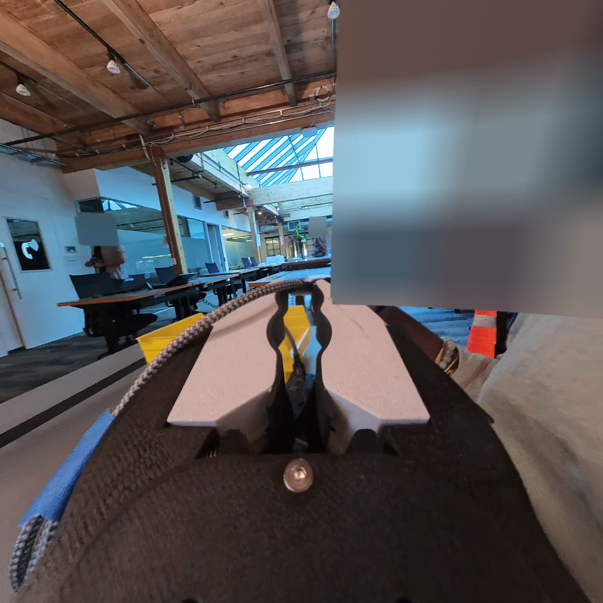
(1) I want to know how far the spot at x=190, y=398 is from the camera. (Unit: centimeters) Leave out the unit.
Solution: 6.9
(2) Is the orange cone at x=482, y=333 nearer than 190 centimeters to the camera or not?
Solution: Yep
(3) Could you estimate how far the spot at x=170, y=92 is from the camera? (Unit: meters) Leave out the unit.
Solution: 3.658
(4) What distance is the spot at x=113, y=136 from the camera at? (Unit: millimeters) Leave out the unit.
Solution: 4355
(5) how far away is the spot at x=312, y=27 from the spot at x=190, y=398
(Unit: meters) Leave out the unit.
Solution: 4.236
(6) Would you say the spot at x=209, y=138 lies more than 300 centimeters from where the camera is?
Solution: Yep
